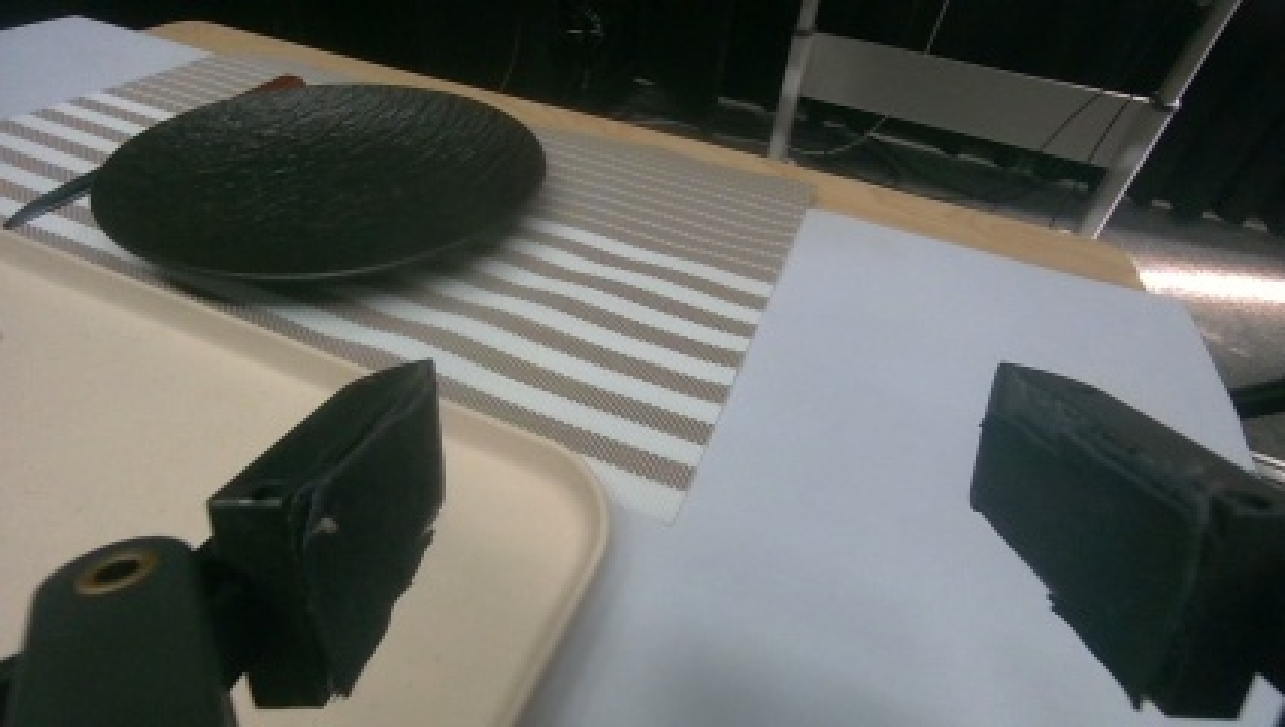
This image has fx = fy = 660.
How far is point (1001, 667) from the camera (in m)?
0.187
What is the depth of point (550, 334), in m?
0.279
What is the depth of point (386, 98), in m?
0.401
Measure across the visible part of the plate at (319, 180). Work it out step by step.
Actual size ≈ 20.3 cm
Edges: (95, 181), (540, 181)
Size in pixels = 540 - 95 = 445 px
